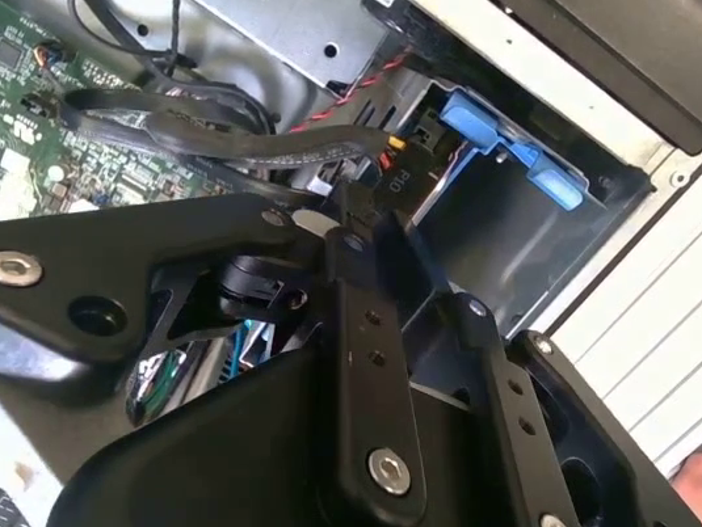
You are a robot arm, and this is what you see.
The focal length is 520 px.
distant one of the spot at pixel (557, 426), the spot at pixel (221, 36): the spot at pixel (221, 36)
depth reading for the spot at pixel (542, 384): 110 millimetres
range to the spot at pixel (497, 176): 232 millimetres
the spot at pixel (517, 192) depth value: 219 millimetres
the spot at pixel (46, 439) distance from viewpoint: 64 millimetres
